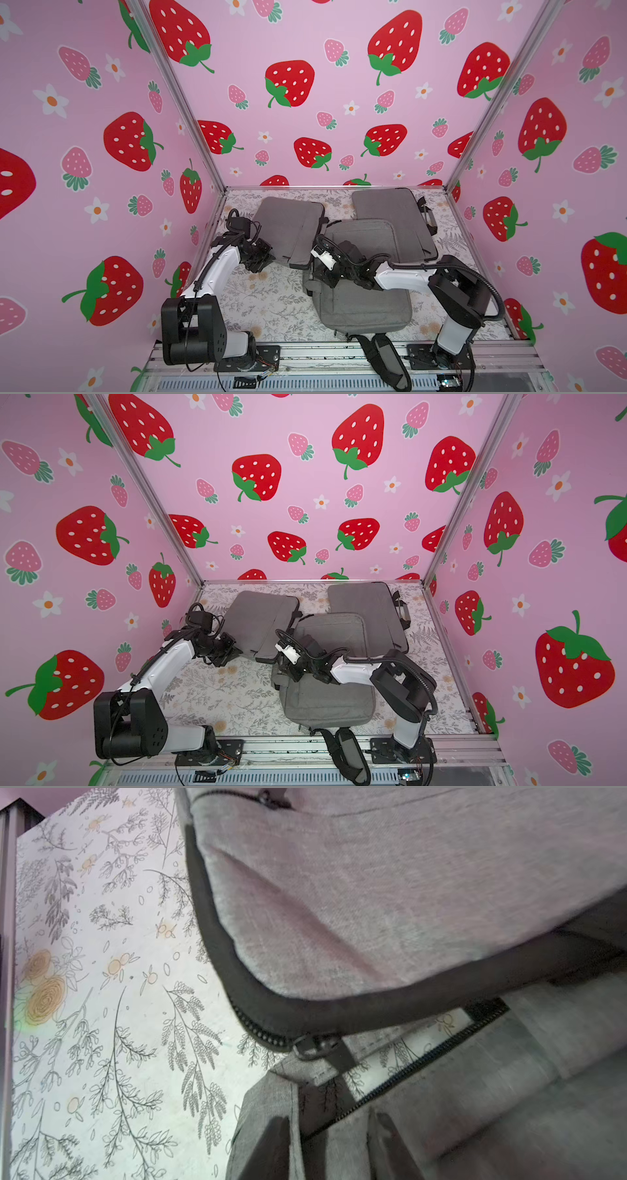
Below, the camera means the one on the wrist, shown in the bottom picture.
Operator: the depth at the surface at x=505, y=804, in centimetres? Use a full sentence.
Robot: The estimated depth of the surface at x=505, y=804 from the camera is 12.4 centimetres.
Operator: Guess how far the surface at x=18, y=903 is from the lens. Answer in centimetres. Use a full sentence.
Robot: The surface at x=18, y=903 lies at roughly 32.6 centimetres from the camera.
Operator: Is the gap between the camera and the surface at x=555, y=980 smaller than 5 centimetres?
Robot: No.
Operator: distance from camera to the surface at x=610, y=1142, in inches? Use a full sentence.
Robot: The surface at x=610, y=1142 lies at roughly 3.7 inches from the camera.
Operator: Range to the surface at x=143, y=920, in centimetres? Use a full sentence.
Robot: The distance from the camera to the surface at x=143, y=920 is 26.1 centimetres.
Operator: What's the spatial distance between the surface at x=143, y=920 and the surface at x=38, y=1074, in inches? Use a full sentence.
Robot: In the real scene, the surface at x=143, y=920 and the surface at x=38, y=1074 are separated by 4.9 inches, point to point.
